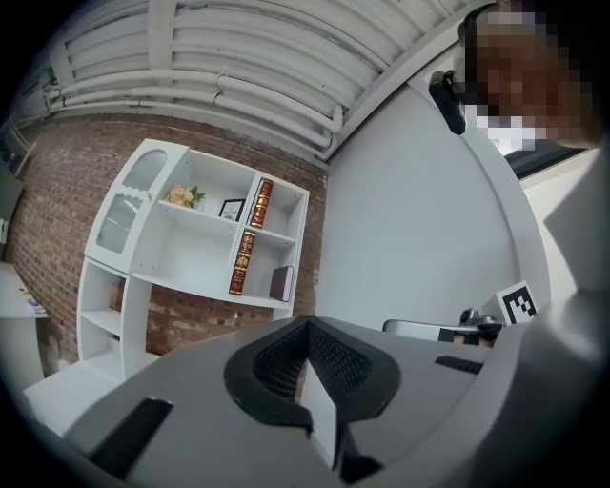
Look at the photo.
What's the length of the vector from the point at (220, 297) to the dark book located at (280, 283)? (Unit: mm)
272 millimeters
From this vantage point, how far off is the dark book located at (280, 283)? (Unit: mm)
It's 662 millimeters away.
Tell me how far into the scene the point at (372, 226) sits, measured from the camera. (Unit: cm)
75.7 centimeters.
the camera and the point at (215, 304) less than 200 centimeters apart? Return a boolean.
True
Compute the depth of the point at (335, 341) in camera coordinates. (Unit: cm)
That's 7.1 centimeters.
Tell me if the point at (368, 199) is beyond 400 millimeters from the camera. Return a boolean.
True
